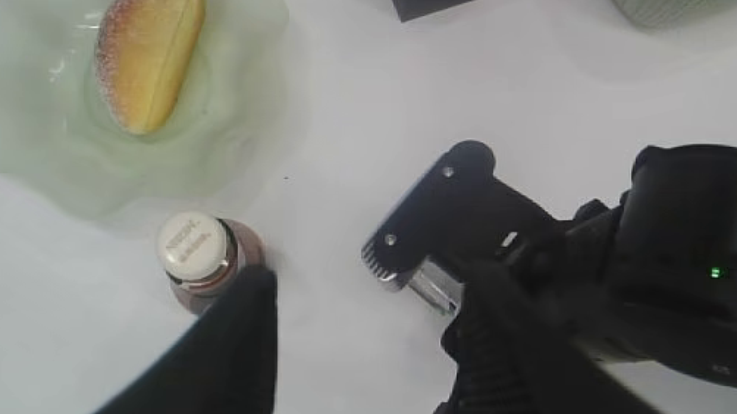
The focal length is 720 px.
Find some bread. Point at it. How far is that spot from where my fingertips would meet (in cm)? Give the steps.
Where the fingertips would meet: at (368, 316), depth: about 12.0 cm
Bread: at (150, 31), depth: about 48.6 cm
Ahead = object depth - fingertip depth = 48.6 - 12.0 = 36.6 cm
Right of the fingertips: about -14.0 cm
Down from the fingertips: about -9.5 cm
Straight-line distance = sqrt(ahead^2 + right^2 + down^2) = sqrt(36.6^2 + (-14.0)^2 + (-9.5)^2) = 40.3 cm
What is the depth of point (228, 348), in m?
0.090
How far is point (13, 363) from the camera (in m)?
0.476
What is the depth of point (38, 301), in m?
0.488
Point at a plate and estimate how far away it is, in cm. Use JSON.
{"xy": [46, 128], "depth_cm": 50.2}
